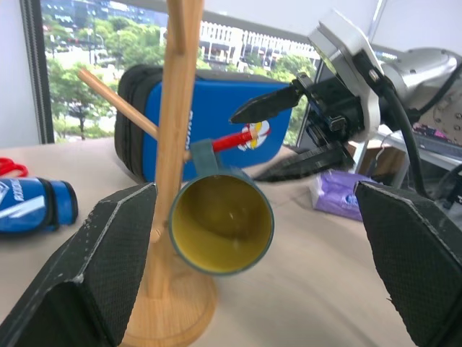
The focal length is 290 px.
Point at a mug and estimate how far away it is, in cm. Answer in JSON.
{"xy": [220, 218], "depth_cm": 26.2}
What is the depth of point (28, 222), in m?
0.305
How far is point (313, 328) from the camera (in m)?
0.297
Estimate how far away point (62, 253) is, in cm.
6.0
